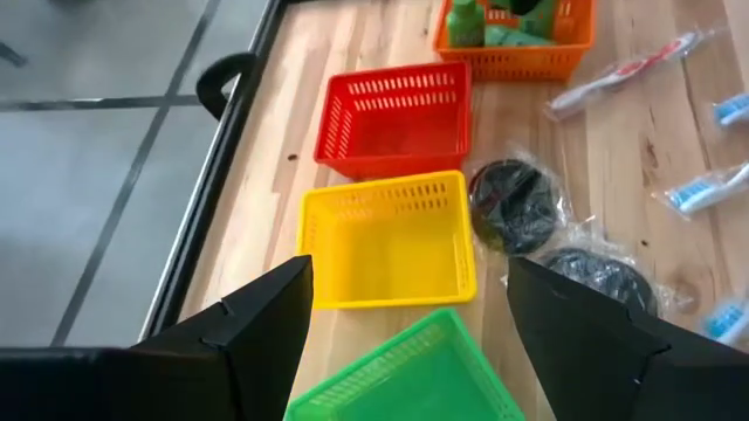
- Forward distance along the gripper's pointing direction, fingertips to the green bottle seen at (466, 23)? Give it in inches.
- 12.5 inches
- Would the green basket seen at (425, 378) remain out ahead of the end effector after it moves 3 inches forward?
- Yep
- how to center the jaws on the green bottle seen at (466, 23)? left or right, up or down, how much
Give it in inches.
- 3.0 inches right, 4.1 inches up
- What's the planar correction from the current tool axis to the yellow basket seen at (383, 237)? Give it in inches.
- 0.2 inches left, 3.8 inches down
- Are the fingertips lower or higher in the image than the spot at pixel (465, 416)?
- Higher
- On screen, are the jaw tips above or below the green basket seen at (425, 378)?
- Above
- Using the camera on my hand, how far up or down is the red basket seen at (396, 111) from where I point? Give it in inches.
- 0.7 inches up
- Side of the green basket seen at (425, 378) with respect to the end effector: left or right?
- Right
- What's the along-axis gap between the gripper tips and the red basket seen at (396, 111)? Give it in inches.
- 14.0 inches
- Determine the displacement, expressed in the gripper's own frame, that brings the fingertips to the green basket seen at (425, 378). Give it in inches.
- 1.2 inches right, 7.2 inches down, 6.2 inches forward
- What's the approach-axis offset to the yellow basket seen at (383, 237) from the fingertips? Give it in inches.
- 10.0 inches
